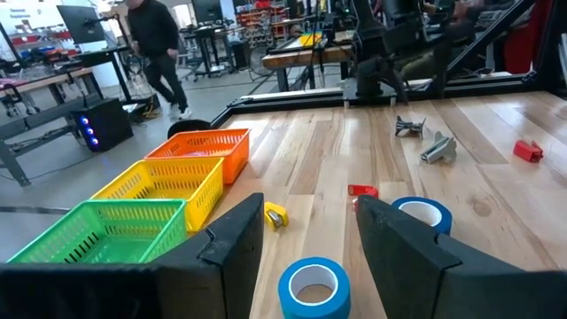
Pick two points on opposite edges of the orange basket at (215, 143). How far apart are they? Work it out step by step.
Actual span ≈ 16.8 cm
Edge pixels: (146, 156), (248, 156)
Span in pixels = 248 - 146 = 102 px
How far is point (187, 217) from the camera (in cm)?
34.2
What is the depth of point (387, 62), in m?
0.521
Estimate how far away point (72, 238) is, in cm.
34.1
